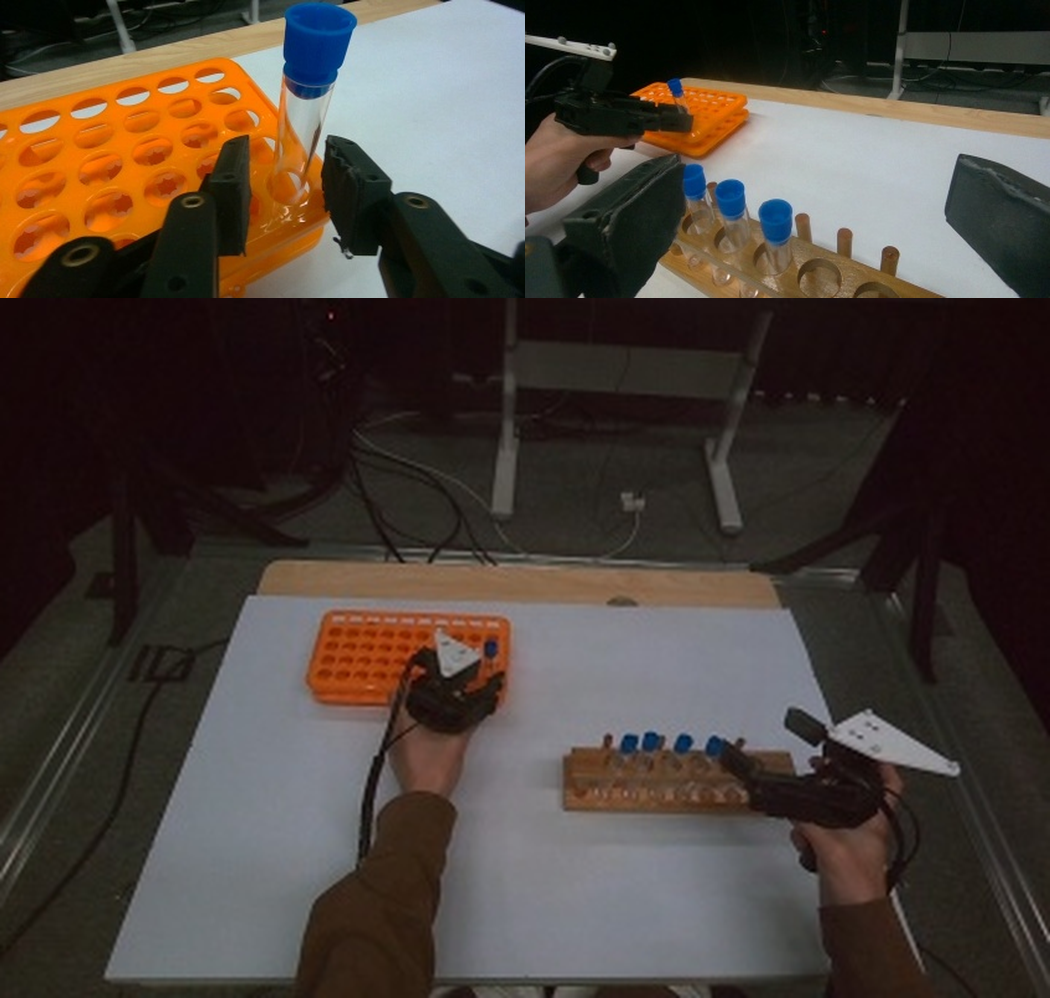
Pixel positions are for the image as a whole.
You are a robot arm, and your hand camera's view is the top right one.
Q1. What distance is the wooden rack located at <797, 261> from the camera at? In mm, please.
A1. 150 mm

Q2. Let me know the depth of the point at <759, 194>. In mm, please.
A2. 317 mm

Q3. What's the as-the-crow-flies distance from the point at <789, 22> to the wooden rack located at <797, 261>? In mm, please.
A3. 1569 mm

Q4. How far from the camera would you say the point at <680, 141> is? In mm, please.
A4. 378 mm

Q5. Which is at less depth: the point at <848, 48> or the point at <627, 98>?
A5. the point at <627, 98>

